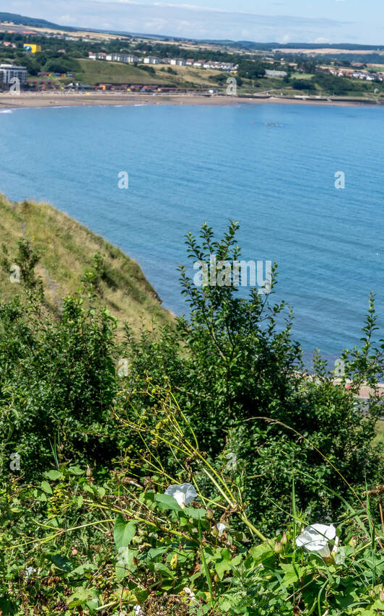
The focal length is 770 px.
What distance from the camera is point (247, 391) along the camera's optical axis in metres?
10.3

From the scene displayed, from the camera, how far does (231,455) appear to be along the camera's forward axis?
240 inches

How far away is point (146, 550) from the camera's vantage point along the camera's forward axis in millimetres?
3033

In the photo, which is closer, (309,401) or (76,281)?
(309,401)

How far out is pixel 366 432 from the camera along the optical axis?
11.3 m

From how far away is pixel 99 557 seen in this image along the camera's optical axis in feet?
11.7

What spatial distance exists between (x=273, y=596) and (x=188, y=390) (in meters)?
7.75

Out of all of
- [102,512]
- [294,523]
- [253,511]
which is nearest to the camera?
[294,523]

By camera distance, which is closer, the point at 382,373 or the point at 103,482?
the point at 103,482

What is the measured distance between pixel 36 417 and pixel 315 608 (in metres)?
6.72

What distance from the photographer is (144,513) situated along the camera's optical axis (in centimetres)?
319

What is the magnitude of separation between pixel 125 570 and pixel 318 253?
210 feet

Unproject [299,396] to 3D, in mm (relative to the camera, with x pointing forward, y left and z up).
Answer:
(11096, -1563, -1294)

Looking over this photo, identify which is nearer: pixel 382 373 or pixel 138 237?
pixel 382 373

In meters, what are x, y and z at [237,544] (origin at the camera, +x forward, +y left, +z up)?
(3.06, -0.18, -0.95)

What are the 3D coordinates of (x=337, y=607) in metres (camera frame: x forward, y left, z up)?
(2.51, -0.48, -0.99)

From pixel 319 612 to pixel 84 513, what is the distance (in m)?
2.64

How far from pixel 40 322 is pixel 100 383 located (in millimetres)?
2275

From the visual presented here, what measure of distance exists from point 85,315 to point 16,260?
1506 centimetres

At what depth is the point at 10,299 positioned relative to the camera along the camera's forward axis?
23.2 metres

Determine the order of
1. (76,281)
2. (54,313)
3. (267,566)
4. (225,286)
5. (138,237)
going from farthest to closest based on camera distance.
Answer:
(138,237) > (76,281) > (54,313) > (225,286) > (267,566)

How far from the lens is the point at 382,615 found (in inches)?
95.9

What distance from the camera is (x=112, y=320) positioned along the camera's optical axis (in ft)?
34.0
